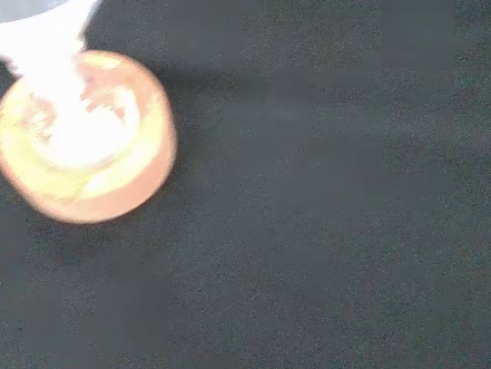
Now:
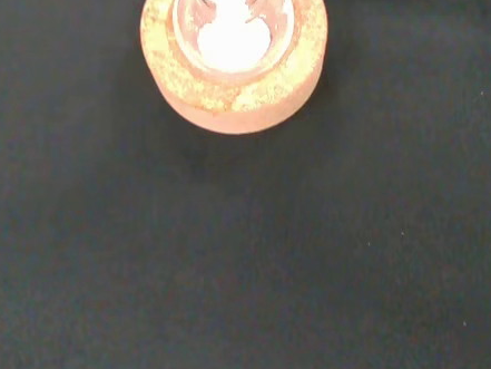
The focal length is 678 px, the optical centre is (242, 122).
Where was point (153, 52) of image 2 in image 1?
[8, 152]
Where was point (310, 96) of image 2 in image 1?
[162, 182]
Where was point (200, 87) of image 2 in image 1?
[51, 178]
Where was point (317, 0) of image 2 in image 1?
[158, 93]
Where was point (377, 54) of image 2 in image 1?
[221, 138]
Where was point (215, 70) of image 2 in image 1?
[65, 163]
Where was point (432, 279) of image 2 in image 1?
[280, 336]
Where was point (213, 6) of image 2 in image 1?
[50, 103]
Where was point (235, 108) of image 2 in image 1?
[86, 195]
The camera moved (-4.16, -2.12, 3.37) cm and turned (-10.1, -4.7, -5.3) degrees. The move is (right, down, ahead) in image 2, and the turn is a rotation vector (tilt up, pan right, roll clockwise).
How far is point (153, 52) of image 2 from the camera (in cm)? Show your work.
In image 1: (8, 152)
Lens distortion: small
With the camera's turn undone = (8, 152) rotated by (10.1, 4.7, 5.3) degrees = (70, 14)
Shift in x = 70 - 153 = -83 px
Pixels from centre = 70 - 242 = -172 px
Depth = (focal length * move right - pixels from centre * move ahead) / shift = (678 * (-4.16) - (-172) * 3.37) / (-83) = (-2820.48 - (-579.64)) / (-83) = -2240.84 / (-83) = 27.0 cm
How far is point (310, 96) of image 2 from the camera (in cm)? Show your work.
In image 1: (162, 182)
Lens distortion: small
With the camera's turn undone = (162, 182) rotated by (10.1, 4.7, 5.3) degrees = (218, 57)
Shift in x = 218 - 310 = -92 px
Pixels from centre = 218 - 242 = -24 px
Depth = (focal length * move right - pixels from centre * move ahead) / shift = (678 * (-4.16) - (-24) * 3.37) / (-92) = (-2820.48 - (-80.88)) / (-92) = -2739.6 / (-92) = 29.8 cm
